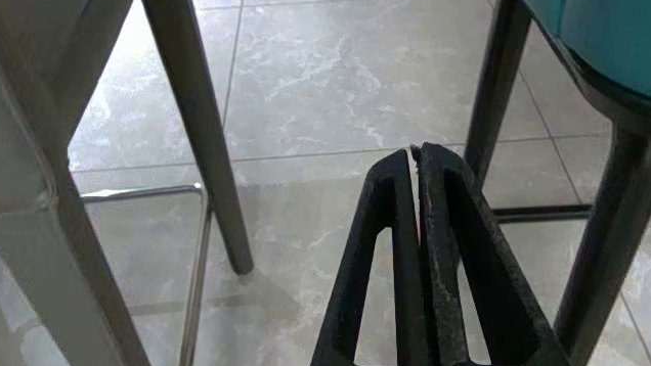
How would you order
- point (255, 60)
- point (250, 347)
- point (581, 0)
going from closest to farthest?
point (581, 0), point (250, 347), point (255, 60)

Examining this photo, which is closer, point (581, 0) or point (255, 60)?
point (581, 0)

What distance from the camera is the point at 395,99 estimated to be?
4.189ft

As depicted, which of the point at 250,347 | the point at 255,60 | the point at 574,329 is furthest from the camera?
the point at 255,60

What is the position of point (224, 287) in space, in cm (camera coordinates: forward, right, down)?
(95.5, -14.4, 15.1)

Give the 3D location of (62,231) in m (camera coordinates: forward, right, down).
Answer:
(0.353, -0.137, 0.026)

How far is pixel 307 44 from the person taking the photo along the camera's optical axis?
145.1cm

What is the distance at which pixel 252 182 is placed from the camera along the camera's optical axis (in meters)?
1.124

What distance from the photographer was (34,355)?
34.90 inches

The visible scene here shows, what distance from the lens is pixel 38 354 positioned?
2.908 feet

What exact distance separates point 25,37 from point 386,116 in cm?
90.6

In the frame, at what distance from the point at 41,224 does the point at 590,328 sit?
0.377 m

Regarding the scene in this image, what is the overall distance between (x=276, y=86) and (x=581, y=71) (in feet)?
3.281

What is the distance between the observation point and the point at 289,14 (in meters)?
1.561

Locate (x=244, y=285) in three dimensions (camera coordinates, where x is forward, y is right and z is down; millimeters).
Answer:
(956, -116, 148)

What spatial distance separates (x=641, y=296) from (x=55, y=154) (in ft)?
2.647

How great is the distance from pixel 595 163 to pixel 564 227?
0.573 feet

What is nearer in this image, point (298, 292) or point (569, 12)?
point (569, 12)

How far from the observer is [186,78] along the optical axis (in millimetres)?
710

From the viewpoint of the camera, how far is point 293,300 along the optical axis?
92.9cm

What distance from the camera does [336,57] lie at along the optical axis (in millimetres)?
1400

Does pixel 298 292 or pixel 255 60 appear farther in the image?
pixel 255 60

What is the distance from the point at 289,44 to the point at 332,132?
1.099 feet
